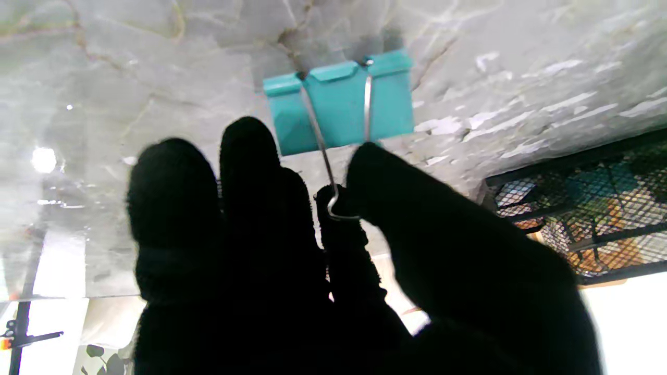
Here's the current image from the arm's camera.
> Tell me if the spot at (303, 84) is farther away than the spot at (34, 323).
No
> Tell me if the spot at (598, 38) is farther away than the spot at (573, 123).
No
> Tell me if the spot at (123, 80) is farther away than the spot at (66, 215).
No
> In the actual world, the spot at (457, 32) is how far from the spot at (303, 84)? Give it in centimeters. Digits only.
5.5
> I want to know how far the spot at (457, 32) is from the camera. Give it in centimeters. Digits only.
9.5
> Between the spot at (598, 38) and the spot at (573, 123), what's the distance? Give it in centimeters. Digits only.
8.2
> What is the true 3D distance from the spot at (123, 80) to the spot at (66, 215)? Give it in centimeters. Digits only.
13.6
